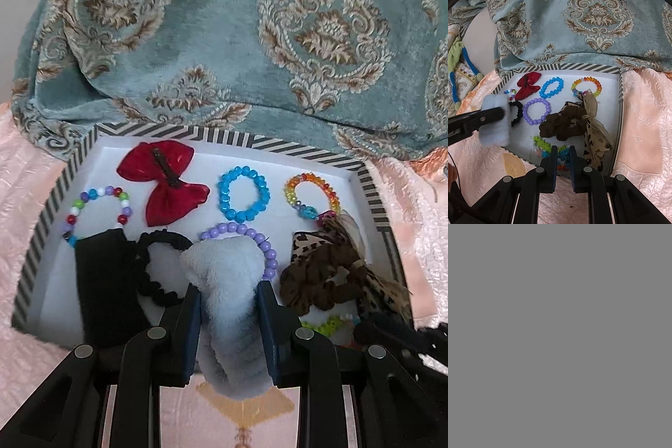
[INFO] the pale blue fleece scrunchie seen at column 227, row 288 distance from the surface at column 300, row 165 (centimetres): 22.5
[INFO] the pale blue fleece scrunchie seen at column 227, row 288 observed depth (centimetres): 9.7
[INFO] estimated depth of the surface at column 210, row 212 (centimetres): 23.0
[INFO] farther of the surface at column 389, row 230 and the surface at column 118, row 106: surface at column 118, row 106
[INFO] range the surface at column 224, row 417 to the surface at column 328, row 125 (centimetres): 38.5
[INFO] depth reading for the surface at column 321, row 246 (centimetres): 20.2
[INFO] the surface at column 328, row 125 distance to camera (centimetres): 32.8
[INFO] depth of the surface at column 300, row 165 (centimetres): 27.9
